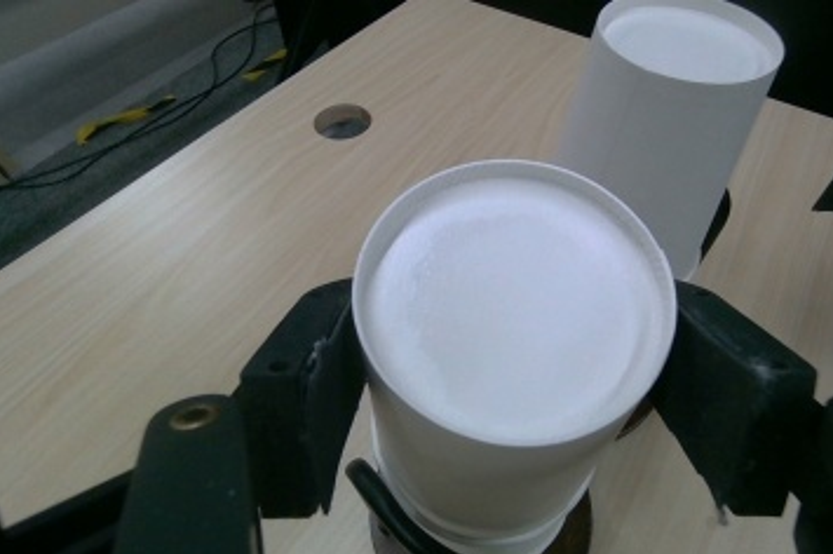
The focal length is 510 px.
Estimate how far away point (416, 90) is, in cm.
46.7
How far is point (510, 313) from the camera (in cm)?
8.4
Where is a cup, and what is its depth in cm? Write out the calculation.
Position in the image: (683, 55)
Endpoints: (579, 88), (737, 154)
Span in pixels = sqrt((737 - 579)**2 + (154 - 88)**2) = 171 px
Physical span ~ 5.2 cm
Distance from the camera = focal length * physical span / span in pixels = 510 * 5.2 / 171 = 15.5 cm
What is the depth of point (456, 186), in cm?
9.4
